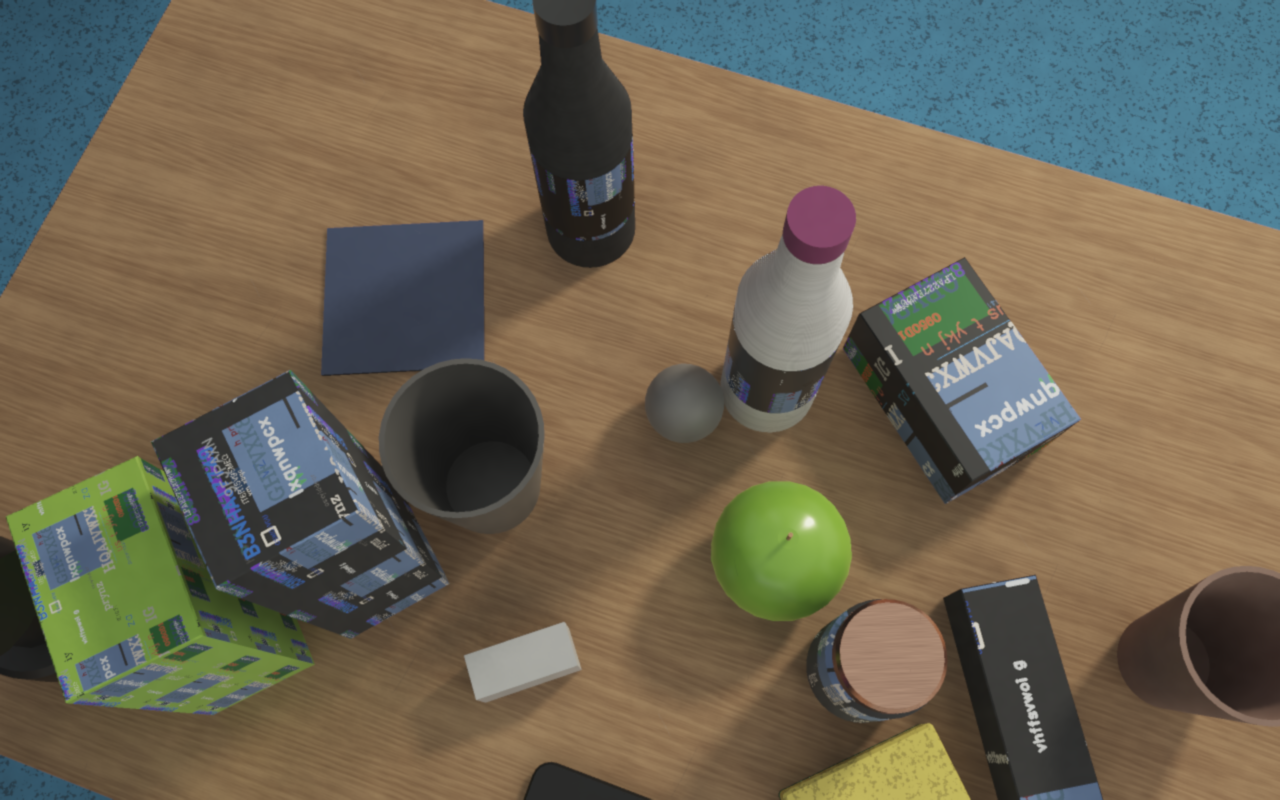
depth order the tile at (402, 297) vs the bottle at (790, 315) - farther = The tile
3D dist the tile at (402, 297) to the cup at (465, 444) = 11.4 centimetres
viewer distance to the box at (297, 511) = 45.0 centimetres
the cup at (465, 444) minus the surface at (273, 484) depth = 21.0 centimetres
distance camera to the surface at (377, 235) = 71.9 centimetres
